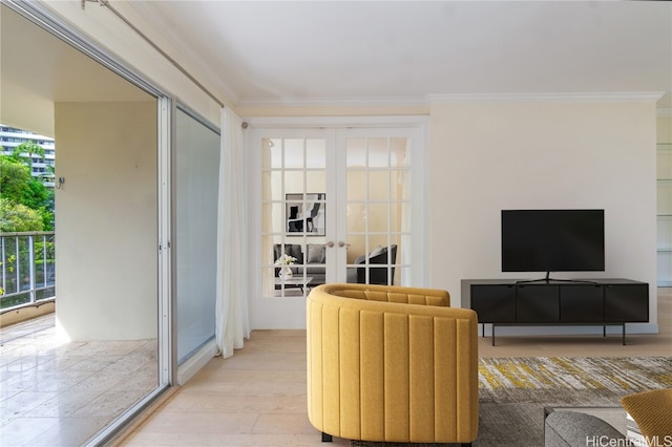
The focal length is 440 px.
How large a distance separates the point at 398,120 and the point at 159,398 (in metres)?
3.45

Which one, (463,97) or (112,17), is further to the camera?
(463,97)

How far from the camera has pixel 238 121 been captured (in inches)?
171

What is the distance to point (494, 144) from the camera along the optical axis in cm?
465

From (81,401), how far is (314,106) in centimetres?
343

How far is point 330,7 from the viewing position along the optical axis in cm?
274

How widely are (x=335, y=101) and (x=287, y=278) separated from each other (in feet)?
6.62

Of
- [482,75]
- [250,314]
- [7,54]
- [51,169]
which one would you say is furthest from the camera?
[250,314]

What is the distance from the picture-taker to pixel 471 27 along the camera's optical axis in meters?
3.02

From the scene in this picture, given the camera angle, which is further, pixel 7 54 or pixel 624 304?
pixel 624 304

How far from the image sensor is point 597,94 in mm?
4574

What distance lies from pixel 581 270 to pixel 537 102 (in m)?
1.78

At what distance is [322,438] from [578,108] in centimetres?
417

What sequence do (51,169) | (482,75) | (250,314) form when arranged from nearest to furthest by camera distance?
(51,169)
(482,75)
(250,314)

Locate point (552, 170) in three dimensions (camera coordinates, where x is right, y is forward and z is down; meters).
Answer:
(2.27, 4.65, -0.56)

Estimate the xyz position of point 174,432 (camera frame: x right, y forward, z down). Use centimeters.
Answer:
(-93, 254, 120)

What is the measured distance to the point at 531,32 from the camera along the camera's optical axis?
3.08 m

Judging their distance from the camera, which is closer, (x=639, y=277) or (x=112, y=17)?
(x=112, y=17)

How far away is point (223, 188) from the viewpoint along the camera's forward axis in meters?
3.92

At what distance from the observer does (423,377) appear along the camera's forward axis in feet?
7.00

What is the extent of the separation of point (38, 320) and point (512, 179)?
4238 mm

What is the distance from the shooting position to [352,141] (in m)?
4.94

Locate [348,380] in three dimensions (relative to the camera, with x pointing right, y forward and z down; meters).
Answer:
(0.06, 2.19, 0.78)
